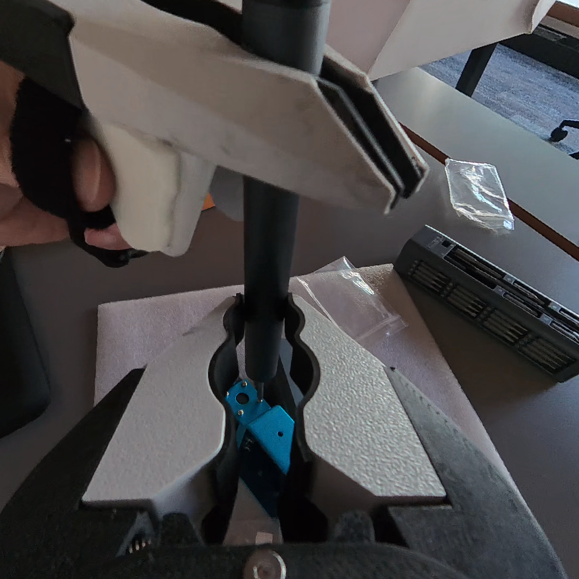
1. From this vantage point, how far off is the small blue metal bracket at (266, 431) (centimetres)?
Approximately 19.6 centimetres
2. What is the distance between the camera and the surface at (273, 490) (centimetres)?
Approximately 21.1 centimetres
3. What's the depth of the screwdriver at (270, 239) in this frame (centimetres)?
Approximately 10.7 centimetres
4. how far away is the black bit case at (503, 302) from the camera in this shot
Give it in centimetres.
Approximately 29.8 centimetres
